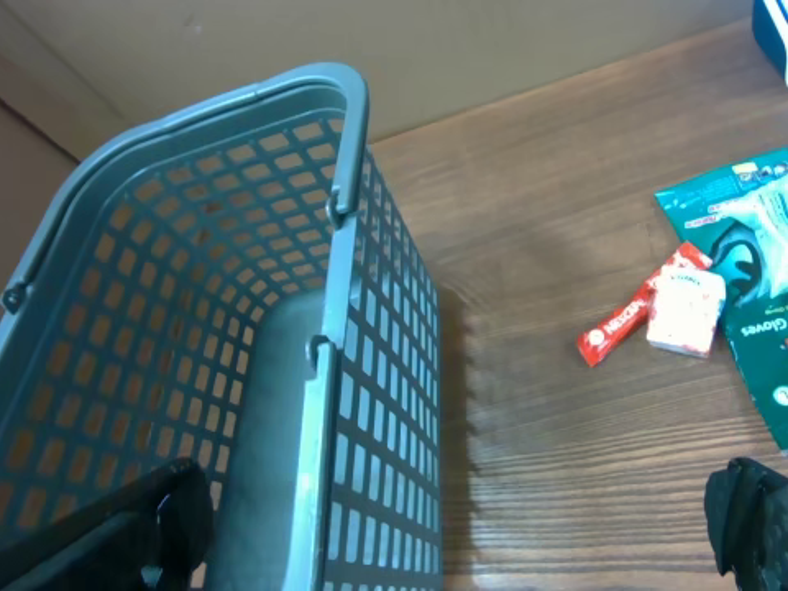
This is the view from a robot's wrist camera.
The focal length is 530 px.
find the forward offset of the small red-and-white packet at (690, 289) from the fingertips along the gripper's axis ~0.36 m.
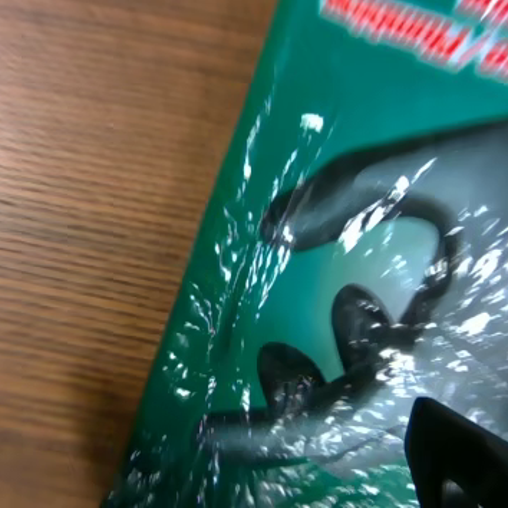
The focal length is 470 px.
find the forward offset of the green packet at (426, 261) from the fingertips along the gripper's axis ~0.03 m.
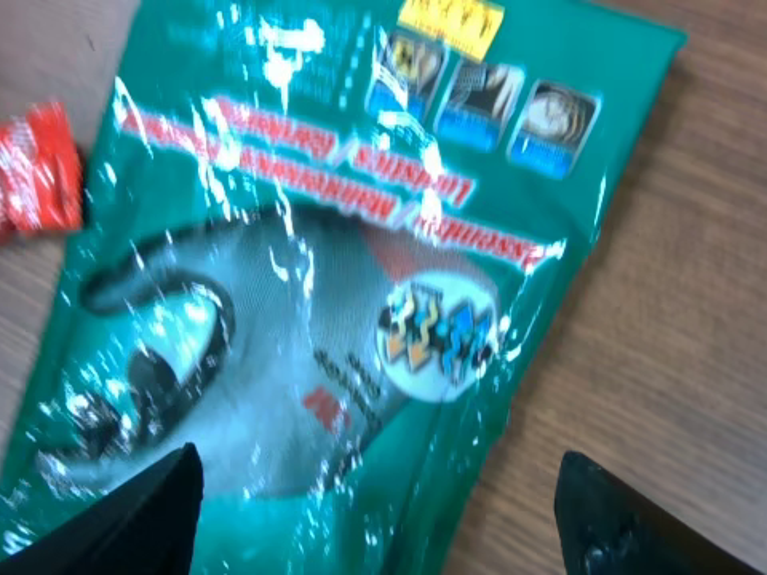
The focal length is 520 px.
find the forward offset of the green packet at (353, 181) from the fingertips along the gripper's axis ~0.05 m.
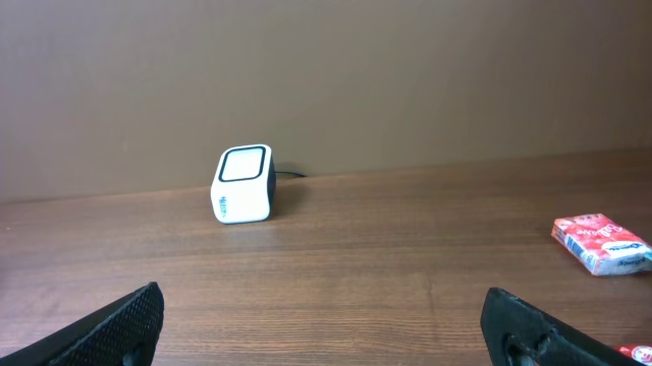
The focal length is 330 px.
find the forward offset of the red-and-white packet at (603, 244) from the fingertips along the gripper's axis ~0.20 m.
